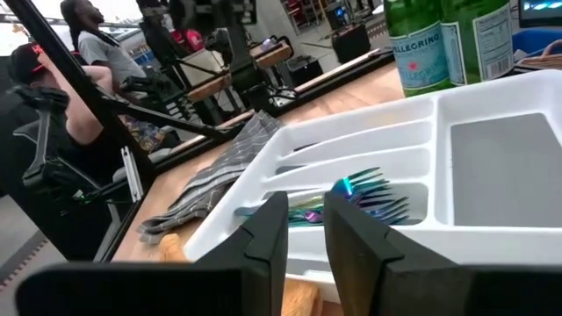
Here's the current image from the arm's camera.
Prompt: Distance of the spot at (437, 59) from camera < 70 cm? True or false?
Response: True

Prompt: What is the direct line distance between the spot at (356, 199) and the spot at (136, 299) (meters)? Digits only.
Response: 0.299

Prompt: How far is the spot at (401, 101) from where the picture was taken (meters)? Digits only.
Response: 0.443

